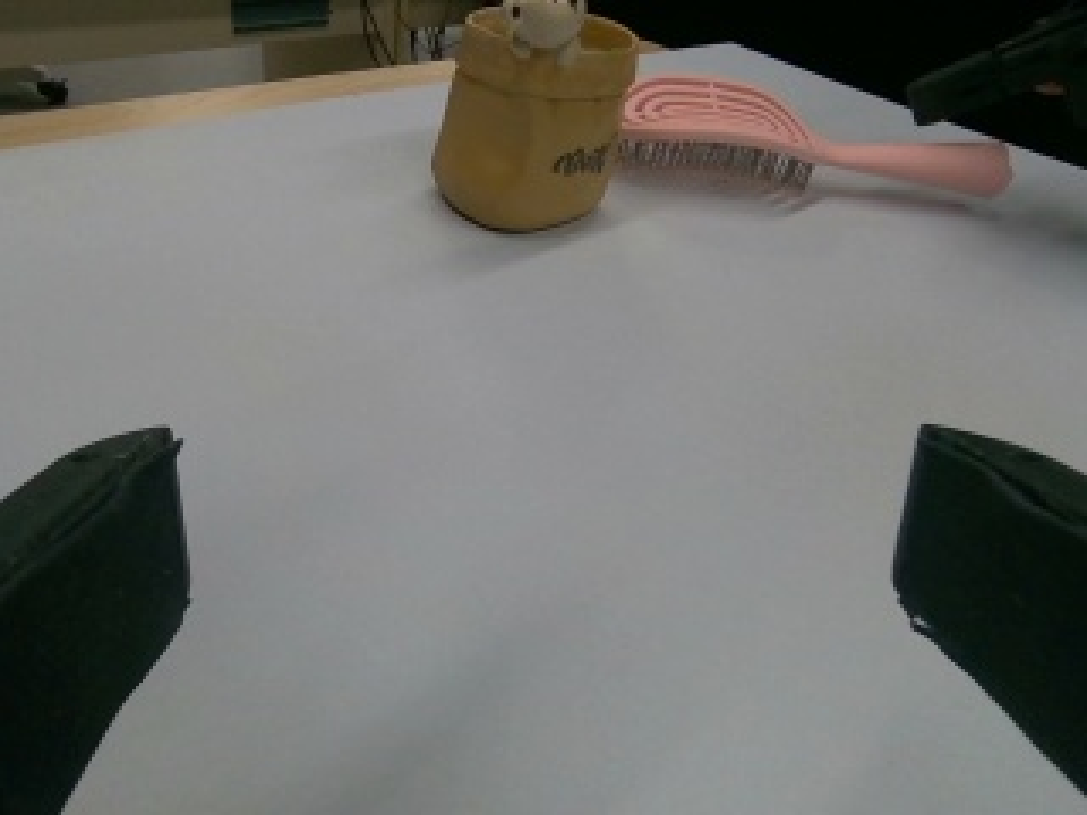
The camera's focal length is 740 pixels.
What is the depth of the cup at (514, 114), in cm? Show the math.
Physical size ~ 7.6 cm
Opposite edges: (448, 100), (617, 138)
Size in pixels = sqrt((617 - 448)**2 + (138 - 100)**2) = 173 px
Distance from the camera = focal length * physical size / size in pixels = 740 * 7.6 / 173 = 32.5 cm
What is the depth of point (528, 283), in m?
0.303
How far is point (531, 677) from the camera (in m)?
0.169
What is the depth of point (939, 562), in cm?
8.5
